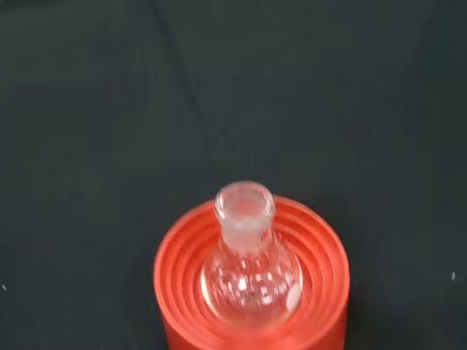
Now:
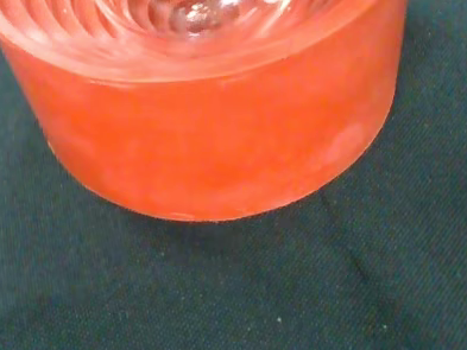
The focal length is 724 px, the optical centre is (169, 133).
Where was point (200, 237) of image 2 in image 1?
out of view
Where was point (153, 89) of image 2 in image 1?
out of view
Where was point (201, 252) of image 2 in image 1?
out of view
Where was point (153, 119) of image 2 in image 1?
out of view
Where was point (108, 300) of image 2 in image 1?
out of view
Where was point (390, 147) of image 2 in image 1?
out of view
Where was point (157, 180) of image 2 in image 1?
out of view
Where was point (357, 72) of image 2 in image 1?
out of view
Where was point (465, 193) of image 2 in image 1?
out of view
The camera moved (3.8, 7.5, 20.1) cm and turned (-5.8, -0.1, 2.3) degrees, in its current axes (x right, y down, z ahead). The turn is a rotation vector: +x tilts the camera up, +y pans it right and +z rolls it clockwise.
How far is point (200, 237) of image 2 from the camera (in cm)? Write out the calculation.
Same point in image 1: out of view, so can't triangulate
Depth by eye ≈ 16.2 cm
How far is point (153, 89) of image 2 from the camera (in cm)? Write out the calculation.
Same point in image 1: out of view, so can't triangulate
Depth by eye ≈ 13.1 cm
